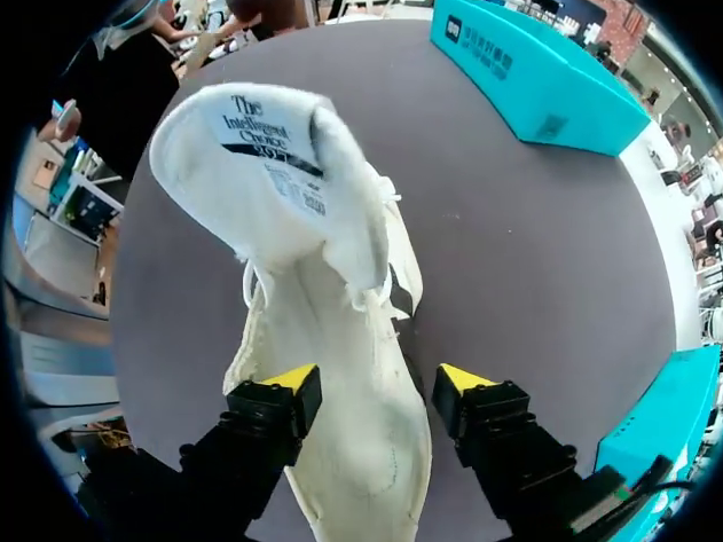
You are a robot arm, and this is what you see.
Q1. I need to know if the spot at pixel [437, 249] is closer than 40 cm to the camera.
A1. Yes.

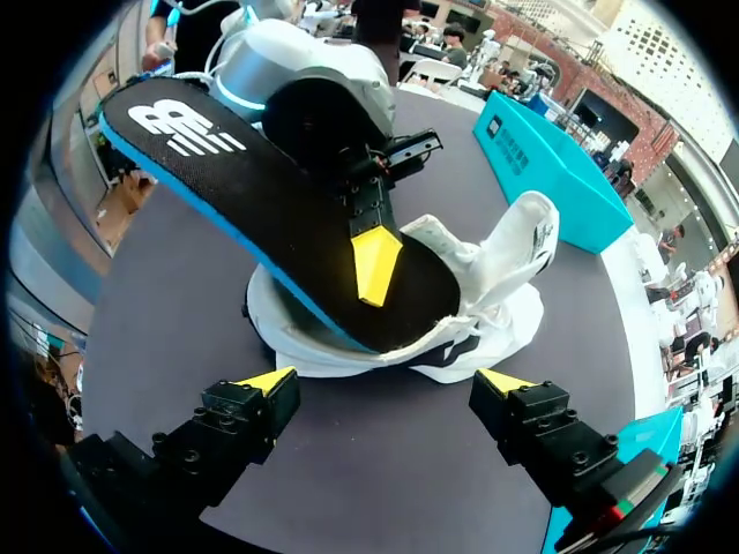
Q2. I need to know if the spot at pixel [360, 196] is closer than 6 cm to the camera.
A2. No.

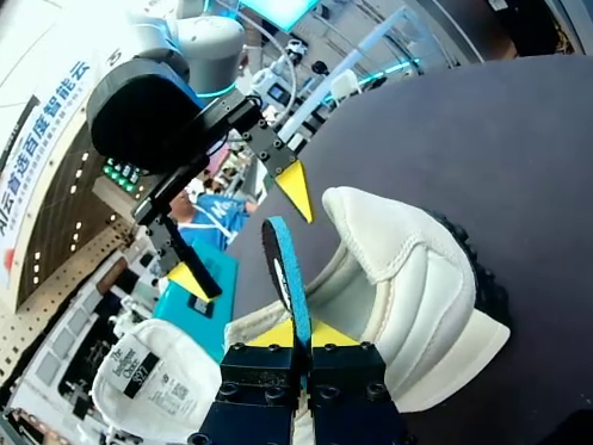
Q3. I need to know if the spot at pixel [123, 54] is closer than 10 cm to the camera.
A3. No.

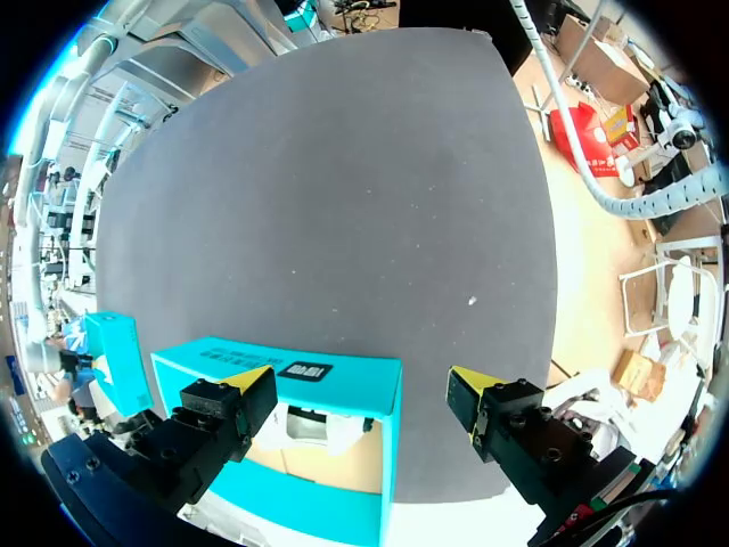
Q4. I need to know if the spot at pixel [226, 255] is closer than 59 cm to the camera.
A4. Yes.

